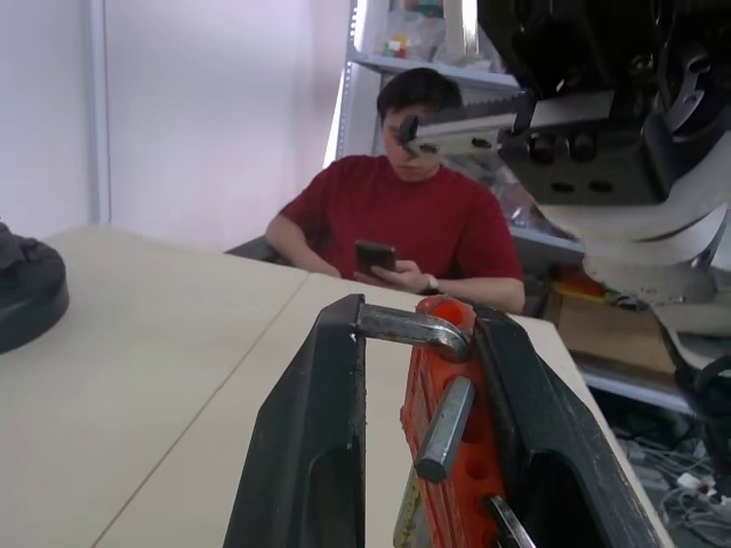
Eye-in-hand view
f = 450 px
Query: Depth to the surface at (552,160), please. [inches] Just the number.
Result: 4.4
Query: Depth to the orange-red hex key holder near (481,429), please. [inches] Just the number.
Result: 2.7
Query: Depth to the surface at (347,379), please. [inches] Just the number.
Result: 2.7
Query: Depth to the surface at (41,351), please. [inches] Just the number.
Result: 16.4
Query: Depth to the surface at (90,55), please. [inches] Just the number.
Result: 33.4
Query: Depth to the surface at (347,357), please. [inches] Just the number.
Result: 2.8
